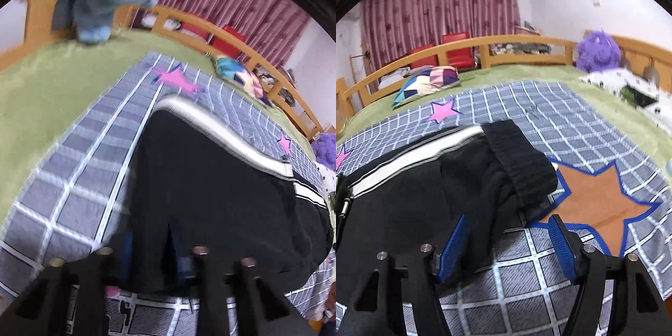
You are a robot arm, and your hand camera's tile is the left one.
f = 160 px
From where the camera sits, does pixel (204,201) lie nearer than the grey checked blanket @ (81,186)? no
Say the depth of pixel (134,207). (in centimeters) 13.4 centimeters, roughly.
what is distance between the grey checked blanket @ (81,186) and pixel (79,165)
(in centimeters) Roughly 2.3 centimeters in a straight line.
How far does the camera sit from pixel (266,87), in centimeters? It's about 144.3 centimeters away.
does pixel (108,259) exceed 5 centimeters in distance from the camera yes
